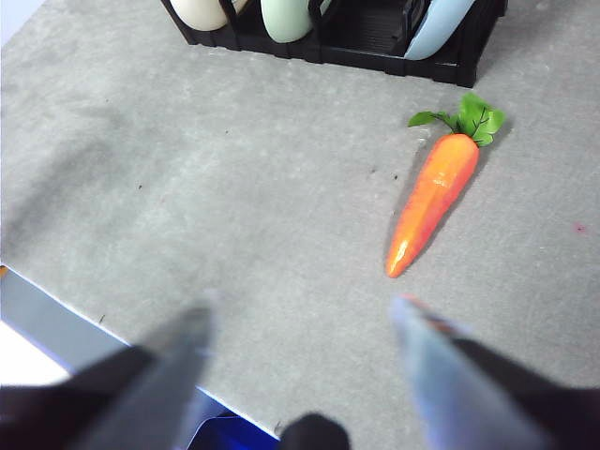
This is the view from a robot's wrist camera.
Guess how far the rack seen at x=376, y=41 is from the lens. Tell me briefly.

The depth is 490 mm.

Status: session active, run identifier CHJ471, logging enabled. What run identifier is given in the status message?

CHJ471

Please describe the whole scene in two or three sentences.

A glossy orange carrot with a green leafy top lies on a grey surface. Behind it, at the top of the view, is a black rack holding cream, pale green and light blue items. Blurred gripper fingers appear at the bottom, and part of a blue object is visible near the lower edge.

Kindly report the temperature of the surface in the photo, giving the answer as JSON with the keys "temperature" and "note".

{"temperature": null, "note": "The temperature of the surface cannot be determined from a photo."}

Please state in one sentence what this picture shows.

The picture shows an orange carrot with green leaves lying on a grey surface, near a black rack that holds several pastel-coloured items.

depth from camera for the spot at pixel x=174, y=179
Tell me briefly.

493 mm, roughly.

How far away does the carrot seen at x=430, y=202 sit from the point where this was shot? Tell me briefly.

That's 363 mm.

